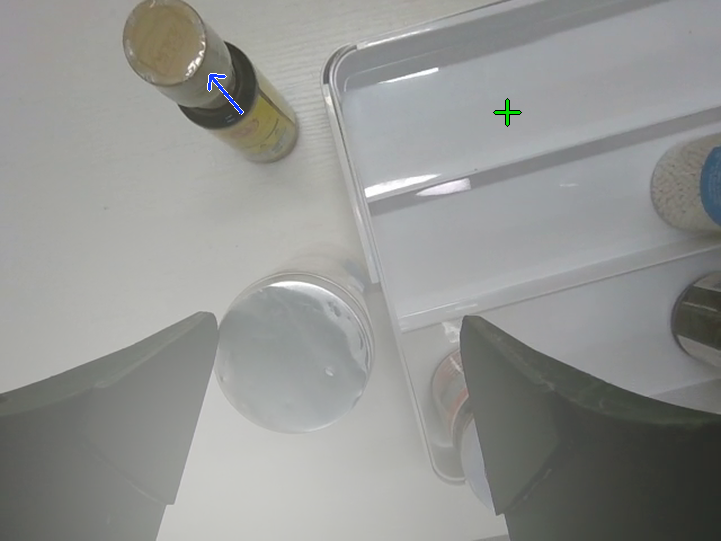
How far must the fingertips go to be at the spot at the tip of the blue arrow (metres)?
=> 0.09 metres
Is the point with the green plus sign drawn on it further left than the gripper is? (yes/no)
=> No
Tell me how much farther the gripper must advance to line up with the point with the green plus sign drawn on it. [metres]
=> 0.17 metres
